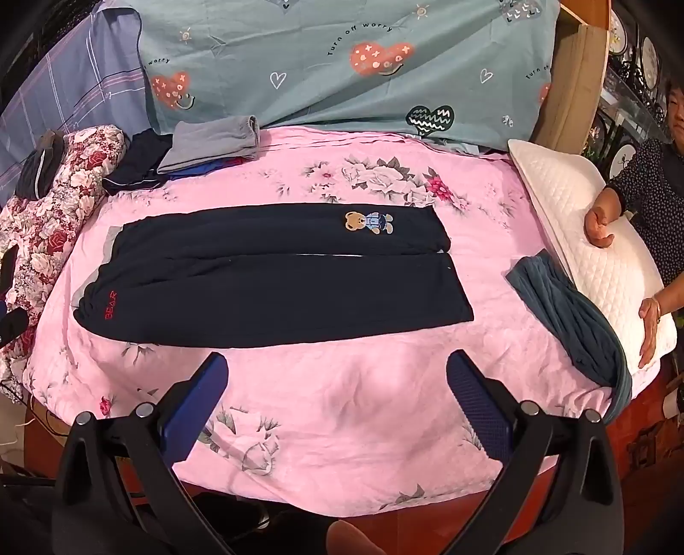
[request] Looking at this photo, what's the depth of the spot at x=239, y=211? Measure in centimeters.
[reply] Approximately 45.6 centimeters.
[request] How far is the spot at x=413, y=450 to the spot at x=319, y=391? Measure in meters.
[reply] About 0.122 meters, straight-line.
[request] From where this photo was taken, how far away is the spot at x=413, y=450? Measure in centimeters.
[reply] The camera is 22.2 centimeters from the spot at x=413, y=450.
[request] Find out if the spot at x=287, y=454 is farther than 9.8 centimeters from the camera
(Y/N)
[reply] Y
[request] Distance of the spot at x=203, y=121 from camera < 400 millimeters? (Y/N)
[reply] N
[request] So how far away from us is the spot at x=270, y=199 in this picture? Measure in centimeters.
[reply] The depth is 48.9 centimeters.
